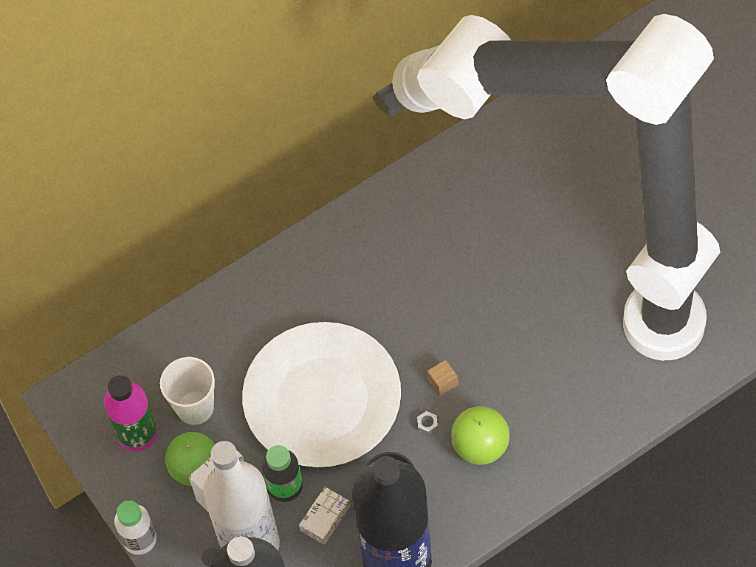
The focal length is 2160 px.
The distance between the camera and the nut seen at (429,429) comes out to 2.8 m.
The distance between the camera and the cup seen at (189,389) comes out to 2.9 m.
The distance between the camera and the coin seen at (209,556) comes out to 2.8 m.
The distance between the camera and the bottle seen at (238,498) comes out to 2.6 m.
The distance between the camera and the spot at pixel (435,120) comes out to 3.4 m.
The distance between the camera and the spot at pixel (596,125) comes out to 3.0 m.
